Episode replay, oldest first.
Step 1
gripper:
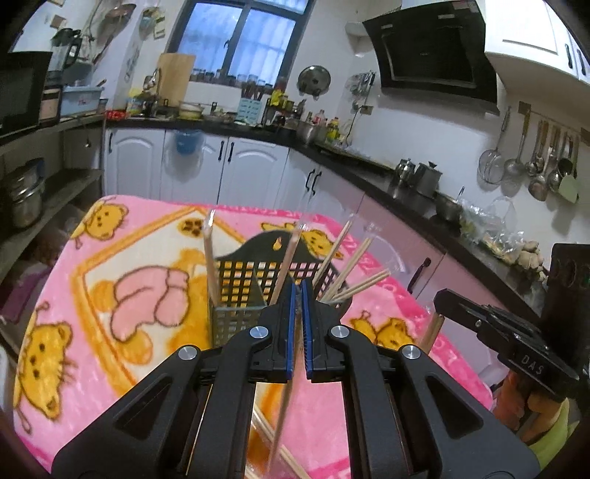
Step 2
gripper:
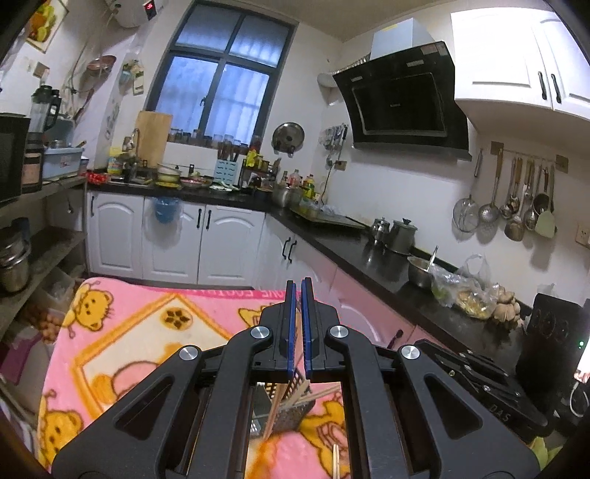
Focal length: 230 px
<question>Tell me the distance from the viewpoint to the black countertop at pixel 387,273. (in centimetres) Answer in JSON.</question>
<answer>{"result_cm": 73.3}</answer>
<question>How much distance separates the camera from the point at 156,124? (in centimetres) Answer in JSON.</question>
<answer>{"result_cm": 143.0}</answer>
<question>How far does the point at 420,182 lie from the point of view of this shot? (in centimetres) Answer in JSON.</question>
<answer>{"result_cm": 110.7}</answer>
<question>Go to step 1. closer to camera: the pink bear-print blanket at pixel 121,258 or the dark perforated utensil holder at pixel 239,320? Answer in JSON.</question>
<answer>{"result": "dark perforated utensil holder"}</answer>
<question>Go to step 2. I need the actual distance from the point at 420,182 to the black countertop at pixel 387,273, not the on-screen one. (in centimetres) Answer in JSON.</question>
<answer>{"result_cm": 68.2}</answer>
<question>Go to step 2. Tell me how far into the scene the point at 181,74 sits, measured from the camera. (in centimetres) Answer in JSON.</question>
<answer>{"result_cm": 149.2}</answer>
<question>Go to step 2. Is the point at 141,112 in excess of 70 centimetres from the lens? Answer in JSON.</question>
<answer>{"result": true}</answer>
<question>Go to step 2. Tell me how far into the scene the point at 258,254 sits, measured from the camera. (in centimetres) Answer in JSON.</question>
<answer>{"result_cm": 159.0}</answer>
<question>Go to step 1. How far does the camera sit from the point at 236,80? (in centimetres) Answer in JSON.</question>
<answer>{"result_cm": 155.8}</answer>
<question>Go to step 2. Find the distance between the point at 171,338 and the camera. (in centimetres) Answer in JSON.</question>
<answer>{"result_cm": 43.2}</answer>
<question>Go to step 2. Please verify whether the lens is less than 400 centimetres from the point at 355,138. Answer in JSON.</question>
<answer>{"result": true}</answer>
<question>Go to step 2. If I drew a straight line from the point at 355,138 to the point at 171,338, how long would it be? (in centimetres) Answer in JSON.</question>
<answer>{"result_cm": 157.7}</answer>
